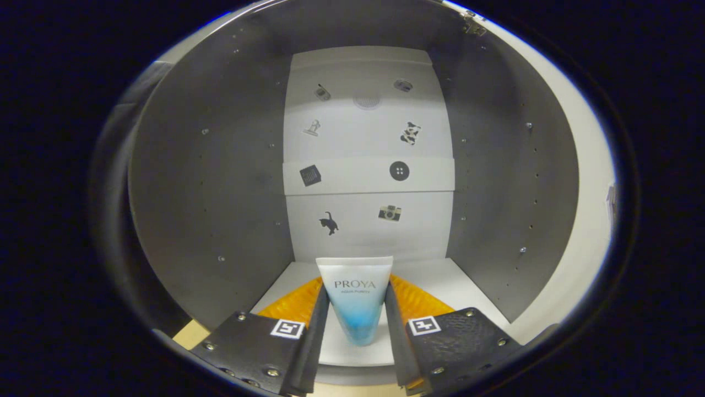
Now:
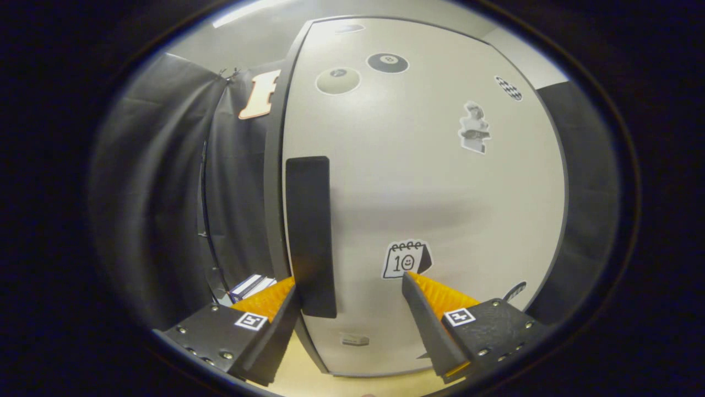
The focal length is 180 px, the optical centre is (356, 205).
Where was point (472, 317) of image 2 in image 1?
on the gripper
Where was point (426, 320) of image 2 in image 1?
on the gripper
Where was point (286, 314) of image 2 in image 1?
on the gripper
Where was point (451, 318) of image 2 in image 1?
on the gripper
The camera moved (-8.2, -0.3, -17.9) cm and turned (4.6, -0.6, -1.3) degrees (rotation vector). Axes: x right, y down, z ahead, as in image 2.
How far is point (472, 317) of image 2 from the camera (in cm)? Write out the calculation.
In image 1: it moves with the camera, so can't triangulate
Estimated depth ≈ 6.1 cm
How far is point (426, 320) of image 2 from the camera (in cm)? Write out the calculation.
In image 1: it moves with the camera, so can't triangulate
Estimated depth ≈ 8.2 cm
